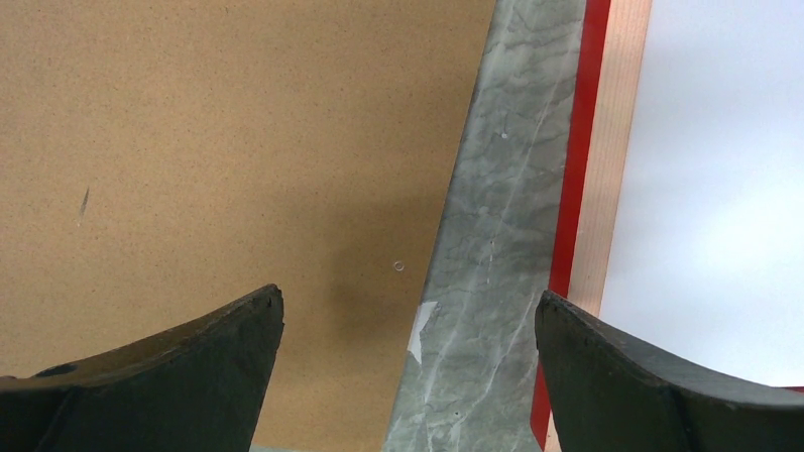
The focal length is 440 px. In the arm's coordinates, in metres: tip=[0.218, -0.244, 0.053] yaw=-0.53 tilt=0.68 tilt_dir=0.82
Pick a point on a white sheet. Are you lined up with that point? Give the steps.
White sheet: at (731, 274)
Spot straight below the gripper: (397, 265)
Gap right in the image ≈ 0.167 m
Gap up in the image ≈ -0.011 m
Image right, in the arm's axes = (cos(yaw), sin(yaw)) = (cos(-0.53), sin(-0.53)) = (0.863, -0.506)
Image up, in the arm's axes = (-sin(yaw), cos(yaw)) = (0.506, 0.863)
Move = gap right * image right + gap up * image up = 0.167 * (0.863, -0.506) + (-0.011) * (0.506, 0.863) = (0.139, -0.094) m
New position = tip + move = (0.218, -0.244) + (0.139, -0.094) = (0.357, -0.338) m
Length of the move = sqrt(0.139^2 + (-0.094)^2) = 0.168 m
Lined up (within 0.02 m)? 0.168 >= 0.02, so no
